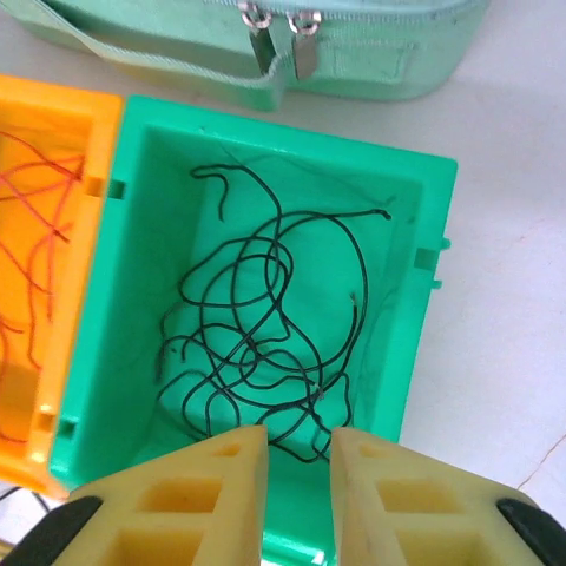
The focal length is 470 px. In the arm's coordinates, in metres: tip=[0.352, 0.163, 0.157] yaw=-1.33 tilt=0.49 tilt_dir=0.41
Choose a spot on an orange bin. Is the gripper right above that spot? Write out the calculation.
Orange bin: pixel (64, 120)
Where the gripper would land: (324, 354)
Gap right in the image ≈ -0.101 m
Gap up in the image ≈ 0.100 m
Image right, in the arm's axes = (cos(yaw), sin(yaw)) = (cos(-1.33), sin(-1.33)) = (0.238, -0.971)
Image up, in the arm's axes = (-sin(yaw), cos(yaw)) = (0.971, 0.238)
Move = gap right · image right + gap up · image up = -0.101 · (0.238, -0.971) + 0.100 · (0.971, 0.238) = (0.073, 0.122) m
Target = tip + move = (0.352, 0.163) + (0.073, 0.122) = (0.425, 0.285) m
Distance to move = √(0.073² + 0.122²) = 0.142 m
Lined up (within 0.02 m)? 0.142 ≥ 0.02, so no
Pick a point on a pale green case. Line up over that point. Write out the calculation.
Pale green case: pixel (381, 50)
Where the gripper would land: (324, 354)
Gap right in the image ≈ 0.024 m
Gap up in the image ≈ 0.125 m
Image right, in the arm's axes = (cos(yaw), sin(yaw)) = (cos(-1.33), sin(-1.33)) = (0.238, -0.971)
Image up, in the arm's axes = (-sin(yaw), cos(yaw)) = (0.971, 0.238)
Move = gap right · image right + gap up · image up = 0.024 · (0.238, -0.971) + 0.125 · (0.971, 0.238) = (0.127, 0.006) m
Target = tip + move = (0.352, 0.163) + (0.127, 0.006) = (0.479, 0.169) m
Distance to move = √(0.127² + 0.006²) = 0.127 m
Lined up before moving (within 0.02 m)? 0.127 ≥ 0.02, so no
